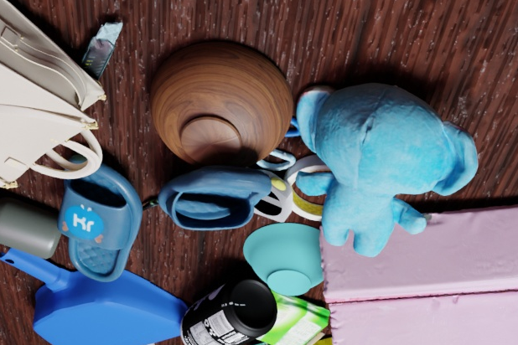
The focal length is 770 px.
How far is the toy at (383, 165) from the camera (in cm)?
76.3
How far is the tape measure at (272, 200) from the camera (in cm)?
86.5
